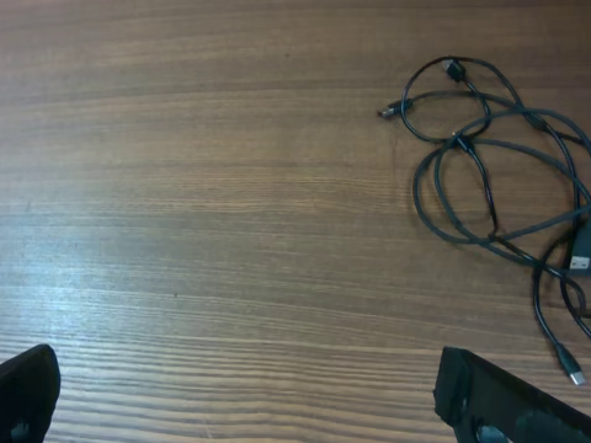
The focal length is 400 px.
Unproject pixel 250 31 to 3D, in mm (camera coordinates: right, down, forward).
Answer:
(-55, -231, 480)

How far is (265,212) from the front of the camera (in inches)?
14.79

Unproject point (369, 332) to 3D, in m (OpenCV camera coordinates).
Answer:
(0.059, 0.089, 0.327)

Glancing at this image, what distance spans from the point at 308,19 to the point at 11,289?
0.44 m

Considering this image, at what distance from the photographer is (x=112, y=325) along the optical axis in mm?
337

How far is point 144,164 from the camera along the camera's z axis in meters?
0.41

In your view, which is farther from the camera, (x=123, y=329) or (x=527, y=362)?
(x=123, y=329)

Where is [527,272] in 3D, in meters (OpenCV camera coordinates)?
(0.186, 0.041, 0.342)

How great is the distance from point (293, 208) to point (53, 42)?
16.16 inches

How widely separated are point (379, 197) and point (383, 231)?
34mm

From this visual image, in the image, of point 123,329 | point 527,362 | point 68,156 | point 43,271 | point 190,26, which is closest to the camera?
point 527,362

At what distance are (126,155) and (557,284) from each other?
0.41 meters

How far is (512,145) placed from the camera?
15.31 inches

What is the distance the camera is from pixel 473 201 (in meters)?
0.37

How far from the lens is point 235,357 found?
32.3 cm

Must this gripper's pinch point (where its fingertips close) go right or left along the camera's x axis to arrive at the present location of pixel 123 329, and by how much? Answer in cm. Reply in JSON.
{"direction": "left", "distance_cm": 14.0}

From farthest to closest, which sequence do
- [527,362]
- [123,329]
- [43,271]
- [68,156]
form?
[68,156] > [43,271] > [123,329] > [527,362]

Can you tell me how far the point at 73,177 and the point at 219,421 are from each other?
0.947 feet

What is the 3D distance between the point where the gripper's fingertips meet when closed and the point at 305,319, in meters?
0.24

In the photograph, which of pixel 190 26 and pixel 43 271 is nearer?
pixel 43 271

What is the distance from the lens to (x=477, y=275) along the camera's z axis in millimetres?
342

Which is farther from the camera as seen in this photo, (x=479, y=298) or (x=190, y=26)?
(x=190, y=26)

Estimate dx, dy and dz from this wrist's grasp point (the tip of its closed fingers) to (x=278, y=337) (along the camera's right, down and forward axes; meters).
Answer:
(-0.004, 0.061, 0.233)

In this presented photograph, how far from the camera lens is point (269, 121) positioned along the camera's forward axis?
0.42 m

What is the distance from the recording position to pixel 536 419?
7.0 cm

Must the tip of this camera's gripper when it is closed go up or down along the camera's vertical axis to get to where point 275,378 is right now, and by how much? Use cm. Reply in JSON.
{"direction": "down", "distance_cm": 8.9}

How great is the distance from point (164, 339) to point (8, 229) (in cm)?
21.3
